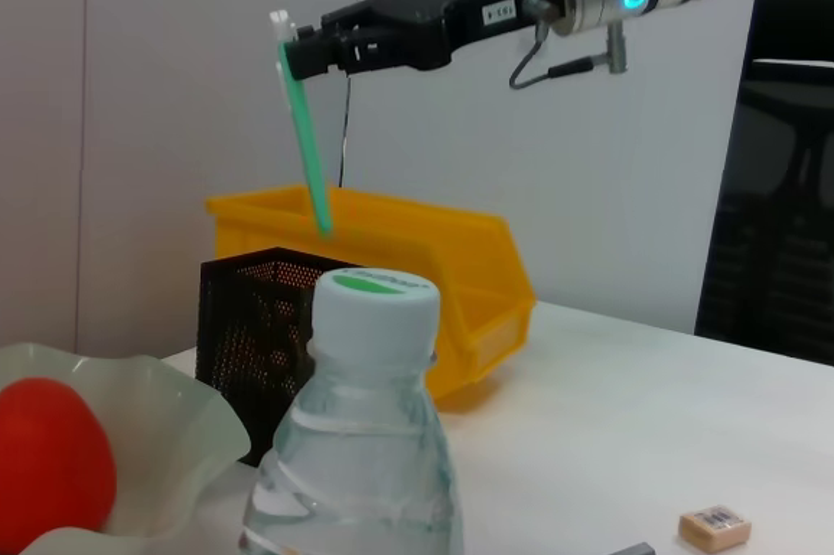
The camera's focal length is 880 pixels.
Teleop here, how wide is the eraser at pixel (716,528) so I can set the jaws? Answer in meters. About 0.025 meters
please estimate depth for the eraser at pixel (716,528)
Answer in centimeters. About 45.4 centimeters
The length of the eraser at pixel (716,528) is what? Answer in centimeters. About 3.5 centimeters
